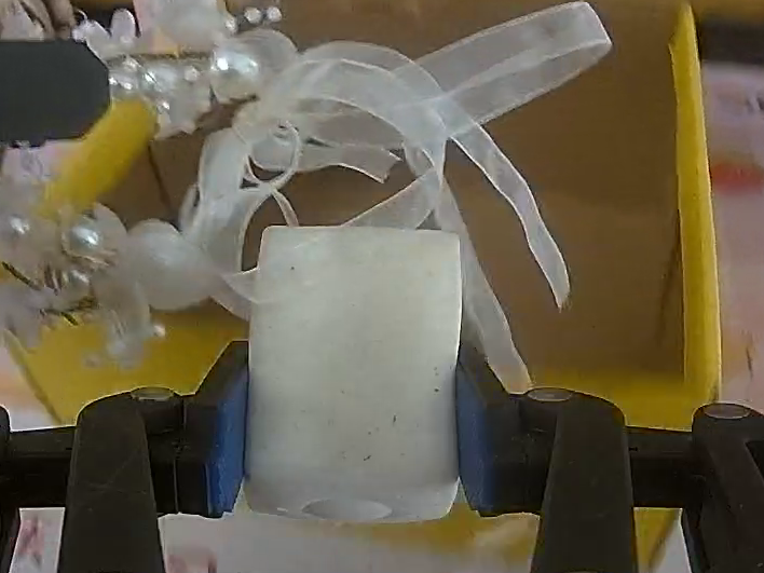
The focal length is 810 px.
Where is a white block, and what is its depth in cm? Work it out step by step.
Location: (357, 368)
Endpoints: (350, 521), (361, 226)
Span in the image = sqrt((361 - 350)^2 + (521 - 226)^2) = 295 px
Real span: about 4.7 cm
Depth = focal length * real span / span in the image = 810 * 4.7 / 295 = 12.9 cm
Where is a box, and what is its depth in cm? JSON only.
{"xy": [600, 204], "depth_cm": 39.7}
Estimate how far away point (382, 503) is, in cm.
11.6
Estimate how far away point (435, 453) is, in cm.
11.6
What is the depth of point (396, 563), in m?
0.28
